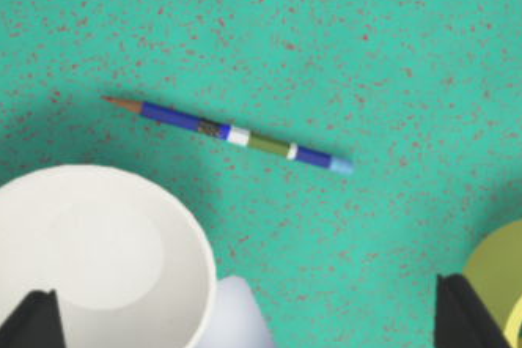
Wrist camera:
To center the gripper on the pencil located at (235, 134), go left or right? left
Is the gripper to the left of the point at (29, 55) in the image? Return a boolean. false
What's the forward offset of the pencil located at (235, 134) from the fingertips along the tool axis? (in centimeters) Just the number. 13.7
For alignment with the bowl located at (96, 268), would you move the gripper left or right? left
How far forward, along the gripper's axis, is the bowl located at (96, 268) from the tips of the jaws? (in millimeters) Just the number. 128
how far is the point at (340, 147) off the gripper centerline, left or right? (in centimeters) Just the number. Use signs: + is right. 4.2
